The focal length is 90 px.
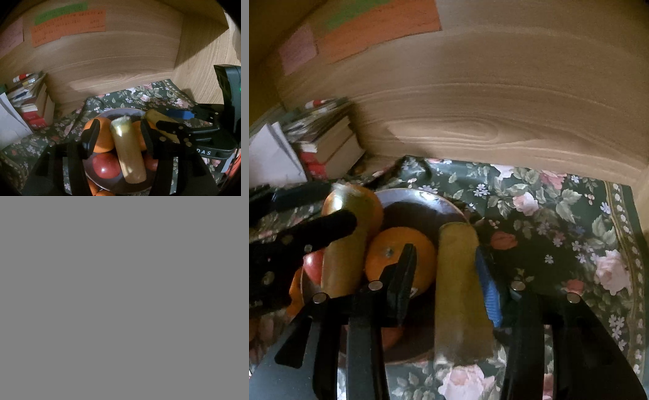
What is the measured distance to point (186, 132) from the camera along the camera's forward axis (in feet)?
0.30

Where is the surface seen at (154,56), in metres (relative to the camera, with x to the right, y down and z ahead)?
(0.125, -0.149, 0.305)

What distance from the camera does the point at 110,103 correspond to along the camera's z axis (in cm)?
29.1

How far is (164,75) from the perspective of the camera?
38.2 cm

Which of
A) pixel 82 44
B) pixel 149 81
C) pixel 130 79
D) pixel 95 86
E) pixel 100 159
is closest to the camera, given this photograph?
pixel 100 159

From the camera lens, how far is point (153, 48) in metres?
0.28

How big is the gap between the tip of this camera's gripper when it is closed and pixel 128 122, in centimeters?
1.9

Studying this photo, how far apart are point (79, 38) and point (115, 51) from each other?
0.363ft

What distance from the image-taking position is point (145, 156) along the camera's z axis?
0.420ft

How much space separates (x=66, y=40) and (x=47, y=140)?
24.6 cm

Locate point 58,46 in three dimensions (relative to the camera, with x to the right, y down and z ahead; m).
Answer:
(-0.161, -0.132, 0.170)

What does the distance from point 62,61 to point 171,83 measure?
44.2 centimetres

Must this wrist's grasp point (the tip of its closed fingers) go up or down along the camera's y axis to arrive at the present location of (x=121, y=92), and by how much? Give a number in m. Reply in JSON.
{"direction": "up", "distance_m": 0.051}

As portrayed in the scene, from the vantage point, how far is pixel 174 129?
112 millimetres

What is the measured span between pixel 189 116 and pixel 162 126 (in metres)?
0.06

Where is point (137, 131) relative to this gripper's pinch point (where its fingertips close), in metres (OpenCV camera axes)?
(0.028, 0.024, 0.020)

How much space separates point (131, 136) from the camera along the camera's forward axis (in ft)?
0.44

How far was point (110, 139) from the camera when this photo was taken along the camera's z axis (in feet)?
0.46

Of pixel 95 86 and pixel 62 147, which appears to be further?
pixel 95 86

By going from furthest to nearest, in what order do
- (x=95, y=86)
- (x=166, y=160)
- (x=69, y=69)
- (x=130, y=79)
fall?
(x=130, y=79), (x=95, y=86), (x=69, y=69), (x=166, y=160)

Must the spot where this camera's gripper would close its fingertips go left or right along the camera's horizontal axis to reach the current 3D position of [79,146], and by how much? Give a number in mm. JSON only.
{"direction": "left", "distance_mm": 36}

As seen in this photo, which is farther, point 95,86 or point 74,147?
point 95,86

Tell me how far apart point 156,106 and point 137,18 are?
279 millimetres

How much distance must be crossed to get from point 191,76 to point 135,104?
267mm

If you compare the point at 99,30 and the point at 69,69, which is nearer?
the point at 99,30

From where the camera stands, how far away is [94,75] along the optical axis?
10.59 inches

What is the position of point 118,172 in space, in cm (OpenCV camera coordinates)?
(-0.4, 11.8, 11.1)
